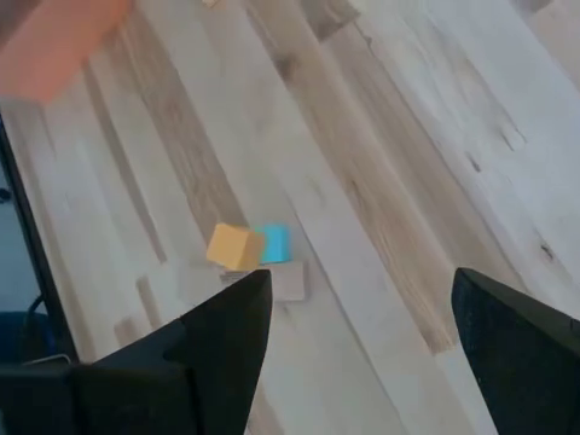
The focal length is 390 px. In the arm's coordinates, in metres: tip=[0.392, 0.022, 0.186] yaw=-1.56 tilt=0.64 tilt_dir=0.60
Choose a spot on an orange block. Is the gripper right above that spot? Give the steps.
Orange block: at (235, 249)
Spot straight below the gripper: (441, 284)
Offset right in the picture ≈ -0.142 m
Offset up in the picture ≈ 0.026 m
Picture right, in the arm's axes = (cos(yaw), sin(yaw)) = (cos(-1.56), sin(-1.56)) = (0.011, -1.000)
Picture up, in the arm's axes = (-sin(yaw), cos(yaw)) = (1.000, 0.011)
Move = offset right × picture right + offset up × picture up = -0.142 × (0.011, -1.000) + 0.026 × (1.000, 0.011) = (0.024, 0.142) m
Goal = tip + move = (0.392, 0.022) + (0.024, 0.142) = (0.416, 0.164) m
Length of the move = √(0.024² + 0.142²) = 0.144 m
Lined up (within 0.02 m)? 0.144 ≥ 0.02, so no
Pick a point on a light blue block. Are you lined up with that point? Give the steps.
Light blue block: at (276, 231)
Spot straight below the gripper: (441, 284)
Offset right in the picture ≈ -0.126 m
Offset up in the picture ≈ 0.042 m
Picture right, in the arm's axes = (cos(yaw), sin(yaw)) = (cos(-1.56), sin(-1.56)) = (0.011, -1.000)
Picture up, in the arm's axes = (-sin(yaw), cos(yaw)) = (1.000, 0.011)
Move = offset right × picture right + offset up × picture up = -0.126 × (0.011, -1.000) + 0.042 × (1.000, 0.011) = (0.041, 0.126) m
Goal = tip + move = (0.392, 0.022) + (0.041, 0.126) = (0.433, 0.148) m
Length of the move = √(0.041² + 0.126²) = 0.133 m
Lined up (within 0.02 m)? 0.133 ≥ 0.02, so no
